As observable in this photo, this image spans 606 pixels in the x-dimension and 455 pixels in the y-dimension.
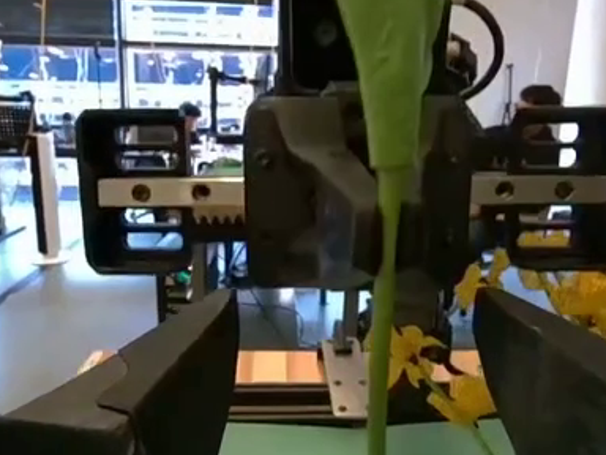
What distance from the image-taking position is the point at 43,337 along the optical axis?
245.2 cm

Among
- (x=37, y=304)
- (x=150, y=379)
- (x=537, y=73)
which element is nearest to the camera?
(x=150, y=379)

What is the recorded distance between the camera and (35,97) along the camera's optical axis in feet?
10.900

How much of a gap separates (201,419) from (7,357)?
258.5 centimetres

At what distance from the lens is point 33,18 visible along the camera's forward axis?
3.647 metres

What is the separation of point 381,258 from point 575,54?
15.594ft

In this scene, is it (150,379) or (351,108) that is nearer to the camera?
(150,379)

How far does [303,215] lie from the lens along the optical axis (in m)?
0.160

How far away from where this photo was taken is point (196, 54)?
3764mm

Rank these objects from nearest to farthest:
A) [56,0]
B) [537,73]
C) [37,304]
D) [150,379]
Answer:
[150,379] < [37,304] < [56,0] < [537,73]

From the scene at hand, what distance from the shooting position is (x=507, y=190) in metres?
0.176

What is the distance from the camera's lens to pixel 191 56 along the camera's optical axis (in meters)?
3.761

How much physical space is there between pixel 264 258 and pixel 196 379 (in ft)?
0.282

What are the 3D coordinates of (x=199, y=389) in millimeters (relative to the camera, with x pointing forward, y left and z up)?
(79, 16, -25)

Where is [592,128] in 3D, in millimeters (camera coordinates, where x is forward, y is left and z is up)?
(181, -104, 36)

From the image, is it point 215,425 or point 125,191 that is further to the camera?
point 125,191

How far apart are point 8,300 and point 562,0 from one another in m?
4.568

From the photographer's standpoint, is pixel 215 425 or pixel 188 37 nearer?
pixel 215 425

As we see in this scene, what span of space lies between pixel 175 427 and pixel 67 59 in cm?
416.2

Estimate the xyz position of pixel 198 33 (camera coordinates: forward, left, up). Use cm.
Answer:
(374.0, 77.0, 142.0)

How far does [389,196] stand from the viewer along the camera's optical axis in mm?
107

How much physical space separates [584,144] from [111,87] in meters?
3.995

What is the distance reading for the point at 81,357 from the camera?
228.0 centimetres
